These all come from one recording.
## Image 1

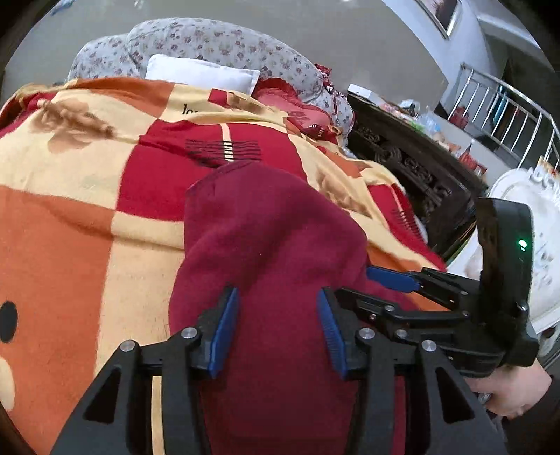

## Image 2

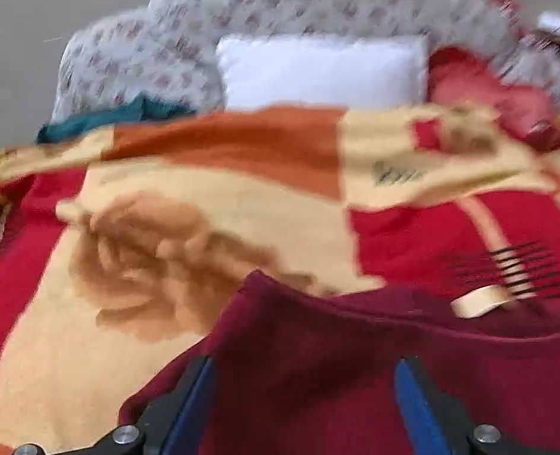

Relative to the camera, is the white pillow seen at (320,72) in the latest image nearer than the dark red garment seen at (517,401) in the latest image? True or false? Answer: false
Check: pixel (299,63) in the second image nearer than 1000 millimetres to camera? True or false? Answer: true
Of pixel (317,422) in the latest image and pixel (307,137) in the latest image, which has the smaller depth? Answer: Pixel (317,422) in the latest image, by the look of it.
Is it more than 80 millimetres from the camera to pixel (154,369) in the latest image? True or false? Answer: true
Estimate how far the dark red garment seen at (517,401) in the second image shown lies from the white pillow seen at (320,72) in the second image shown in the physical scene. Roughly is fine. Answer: It comes to 605 millimetres.
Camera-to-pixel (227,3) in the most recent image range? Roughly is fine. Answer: The depth is 643 millimetres.
